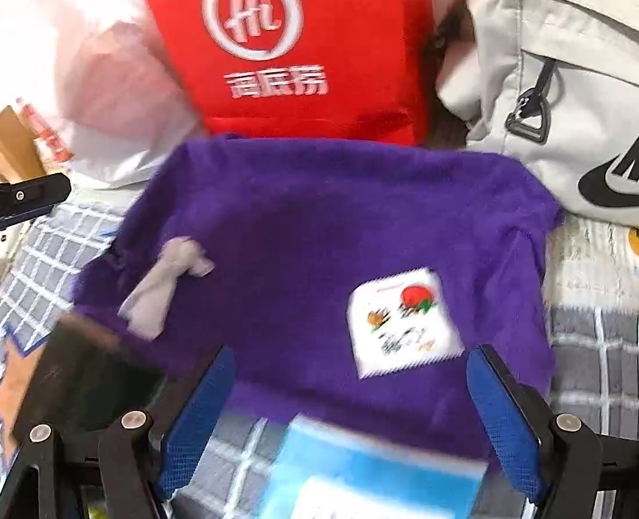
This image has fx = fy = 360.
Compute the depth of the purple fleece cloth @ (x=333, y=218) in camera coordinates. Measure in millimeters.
282
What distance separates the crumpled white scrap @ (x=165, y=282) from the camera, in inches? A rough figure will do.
11
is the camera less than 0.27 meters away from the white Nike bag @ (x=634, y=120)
Yep.
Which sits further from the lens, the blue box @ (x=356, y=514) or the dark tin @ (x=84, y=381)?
dark tin
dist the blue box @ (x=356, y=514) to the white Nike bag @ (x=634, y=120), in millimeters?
276
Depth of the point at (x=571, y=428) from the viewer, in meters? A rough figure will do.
0.06
